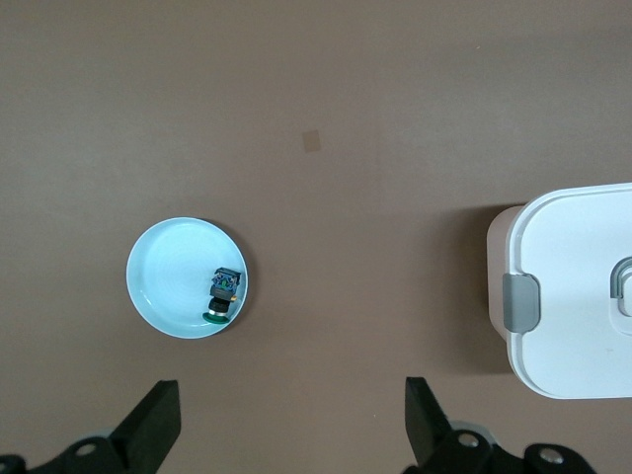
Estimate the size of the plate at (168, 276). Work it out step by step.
True size ≈ 18.7 cm
Edges: (125, 277), (248, 277)
Size in the image = 248 − 125 = 123 px
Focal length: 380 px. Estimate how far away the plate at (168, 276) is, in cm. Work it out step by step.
Depth = focal length × true size / size in the image = 380 × 18.7 / 123 = 57.8 cm
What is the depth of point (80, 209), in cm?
58.9
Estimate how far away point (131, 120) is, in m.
0.569
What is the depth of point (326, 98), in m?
0.551
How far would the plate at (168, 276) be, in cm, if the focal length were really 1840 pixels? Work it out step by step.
Depth = focal length × true size / size in the image = 1840 × 18.7 / 123 = 279.7 cm
